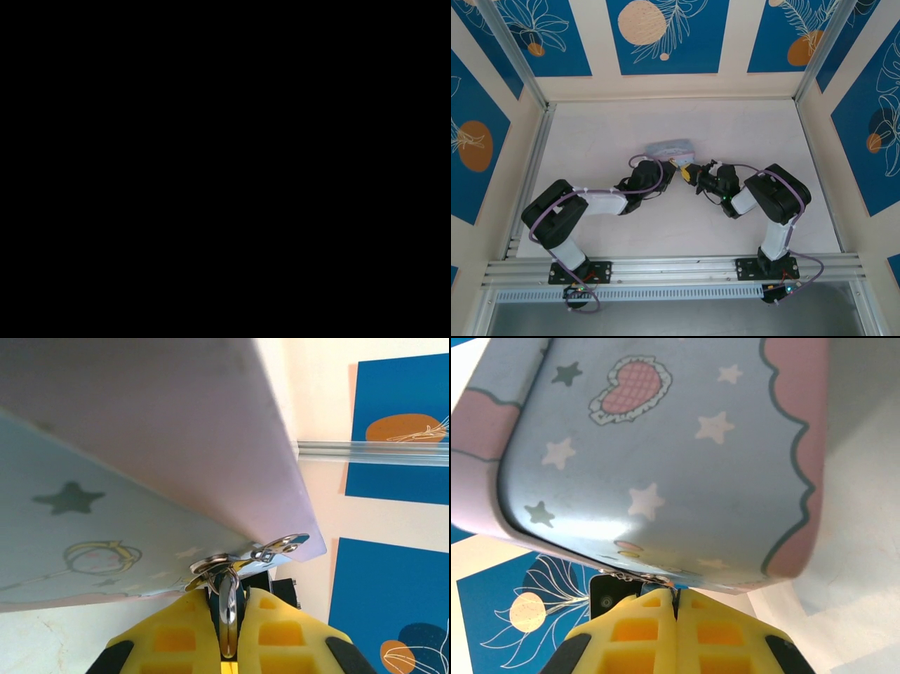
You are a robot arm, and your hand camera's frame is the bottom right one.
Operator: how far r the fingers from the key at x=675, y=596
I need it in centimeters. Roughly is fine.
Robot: 1
